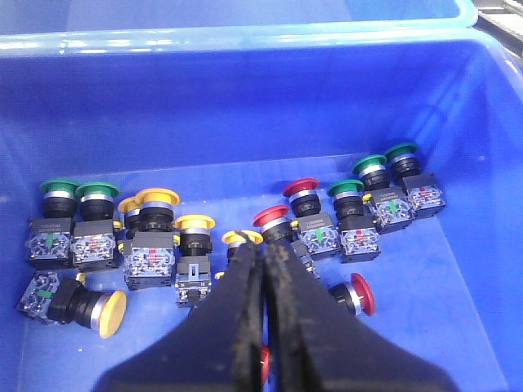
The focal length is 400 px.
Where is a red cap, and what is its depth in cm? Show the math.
Position in the image: (306, 184)
Endpoints: (283, 191), (317, 181)
Apparent size = √((317 − 283)² + (191 − 181)²) = 35 px
True size ≈ 3.5 cm
Depth = focal length × true size / apparent size = 400 × 3.5 / 35 = 40.0 cm
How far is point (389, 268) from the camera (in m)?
0.39
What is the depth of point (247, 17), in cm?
58.6
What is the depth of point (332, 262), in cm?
38.7
